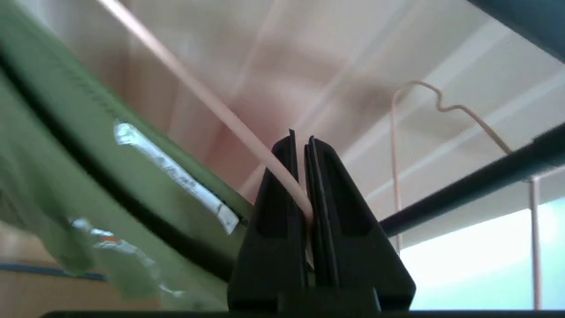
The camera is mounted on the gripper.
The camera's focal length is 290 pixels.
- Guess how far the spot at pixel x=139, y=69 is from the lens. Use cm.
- 47.6cm
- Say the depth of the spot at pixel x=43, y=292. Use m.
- 0.762m
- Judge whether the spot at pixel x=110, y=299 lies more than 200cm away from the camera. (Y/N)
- N
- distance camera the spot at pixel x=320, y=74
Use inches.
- 19.3in
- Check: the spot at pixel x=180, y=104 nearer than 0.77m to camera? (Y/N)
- Y
